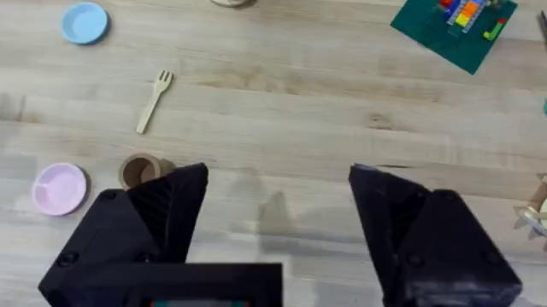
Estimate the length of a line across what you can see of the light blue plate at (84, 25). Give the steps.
Physical span ≈ 8.0 cm
Edge pixels: (61, 23), (108, 23)
Apparent span = 108 - 61 = 47 px
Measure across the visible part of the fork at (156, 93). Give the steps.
Physical span ≈ 11.0 cm
Edge pixels: (136, 130), (168, 72)
Apparent span = sqrt((168 - 136)^2 + (130 - 72)^2) = 66 px
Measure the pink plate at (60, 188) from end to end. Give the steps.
Physical span ≈ 8.1 cm
Edge pixels: (39, 209), (79, 169)
Apparent span = sqrt((79 - 39)^2 + (209 - 169)^2) = 57 px
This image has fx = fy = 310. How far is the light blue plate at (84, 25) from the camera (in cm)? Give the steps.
Distance = focal length * physical span / apparent span = 310 * 8.0 / 47 = 52.8 cm
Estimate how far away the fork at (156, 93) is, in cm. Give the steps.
Distance = focal length * physical span / apparent span = 310 * 11.0 / 66 = 51.7 cm
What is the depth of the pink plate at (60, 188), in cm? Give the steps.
Distance = focal length * physical span / apparent span = 310 * 8.1 / 57 = 44.1 cm
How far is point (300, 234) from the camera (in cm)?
46.0
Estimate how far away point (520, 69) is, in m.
0.51
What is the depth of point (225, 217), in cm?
46.7
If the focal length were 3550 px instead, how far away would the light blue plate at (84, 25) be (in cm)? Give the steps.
Distance = focal length * physical span / apparent span = 3550 * 8.0 / 47 = 604.3 cm
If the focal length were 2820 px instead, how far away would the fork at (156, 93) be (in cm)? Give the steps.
Distance = focal length * physical span / apparent span = 2820 * 11.0 / 66 = 470.0 cm
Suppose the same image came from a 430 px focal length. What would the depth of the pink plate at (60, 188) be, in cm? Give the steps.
Distance = focal length * physical span / apparent span = 430 * 8.1 / 57 = 61.1 cm
